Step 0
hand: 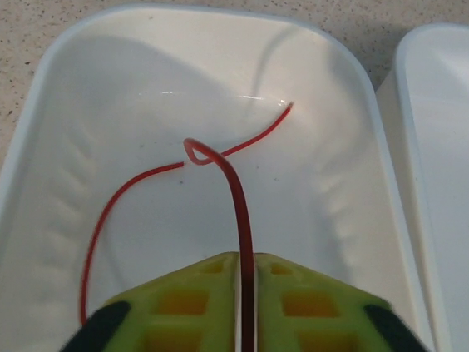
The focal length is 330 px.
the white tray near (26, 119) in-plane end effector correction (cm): left 9.2 / up 2.4
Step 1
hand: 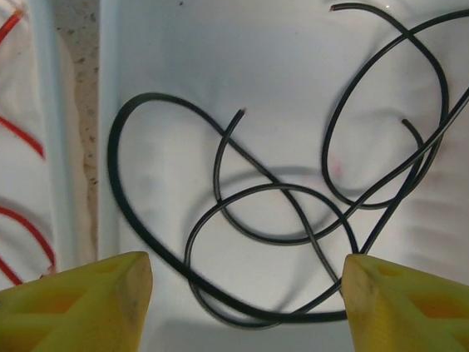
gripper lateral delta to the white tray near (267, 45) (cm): right 1.0
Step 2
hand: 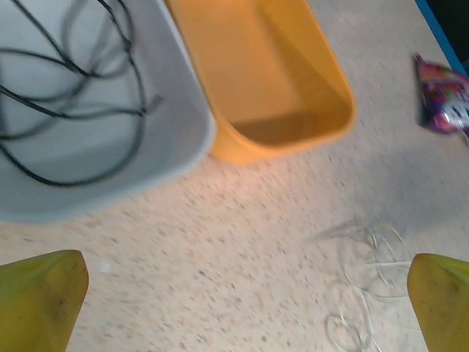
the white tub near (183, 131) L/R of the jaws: left
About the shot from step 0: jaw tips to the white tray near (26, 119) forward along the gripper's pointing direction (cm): 5.6
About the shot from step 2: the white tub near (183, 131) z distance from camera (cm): 26.3
